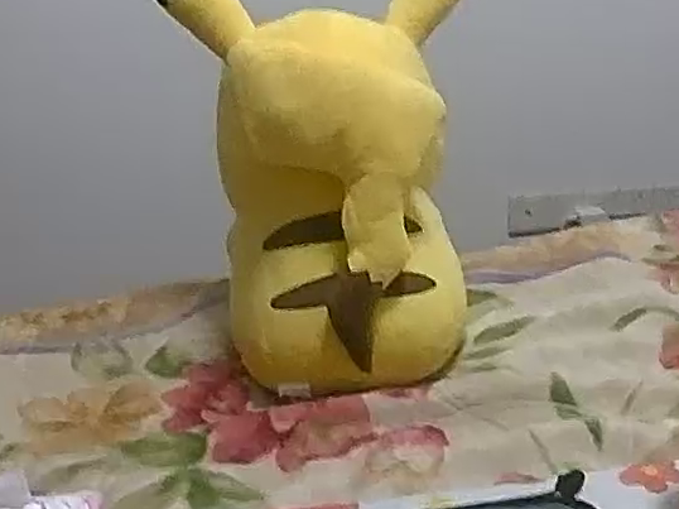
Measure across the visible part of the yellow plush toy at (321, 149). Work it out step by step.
Real size ≈ 36.8 cm
Opposite edges: (311, 10), (339, 389)
Size in the image = sqrt((339 - 311)^2 + (389 - 10)^2) = 380 px
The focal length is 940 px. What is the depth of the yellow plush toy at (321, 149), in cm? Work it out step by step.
Depth = focal length * real size / size in the image = 940 * 36.8 / 380 = 91.0 cm
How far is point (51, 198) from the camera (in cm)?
184.1
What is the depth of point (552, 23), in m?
1.819
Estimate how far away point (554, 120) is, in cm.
191.5
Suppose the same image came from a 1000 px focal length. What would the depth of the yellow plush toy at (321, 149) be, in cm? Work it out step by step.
Depth = focal length * real size / size in the image = 1000 * 36.8 / 380 = 96.8 cm
